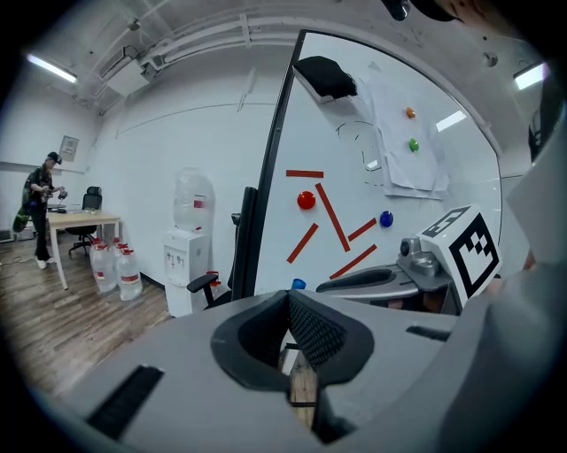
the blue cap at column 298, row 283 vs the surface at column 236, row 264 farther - the surface at column 236, row 264
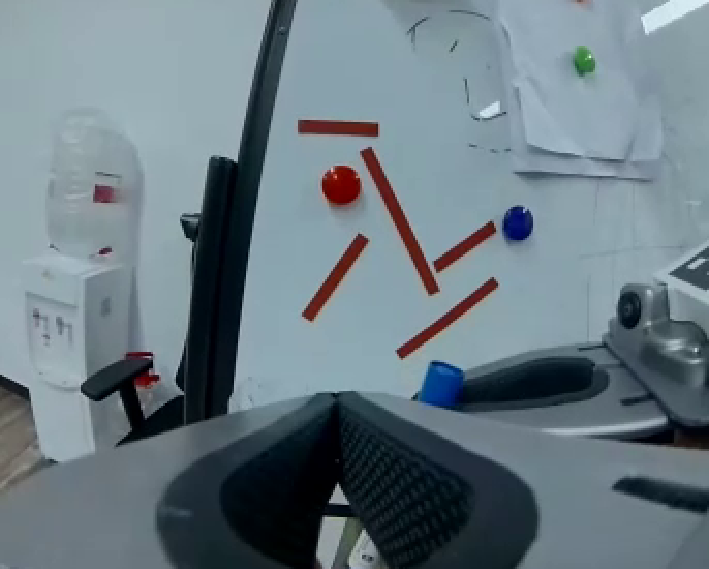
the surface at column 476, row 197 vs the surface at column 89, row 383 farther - the surface at column 89, row 383
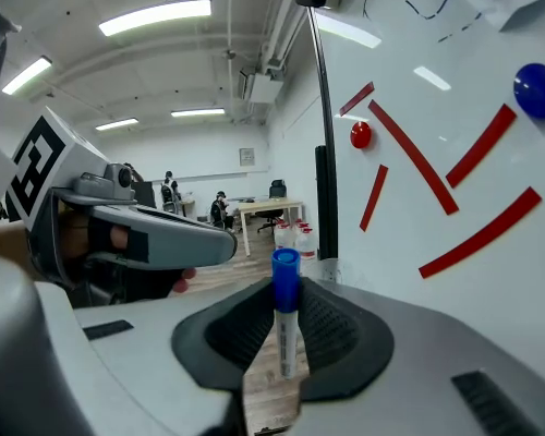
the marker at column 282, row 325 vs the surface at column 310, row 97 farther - the surface at column 310, row 97
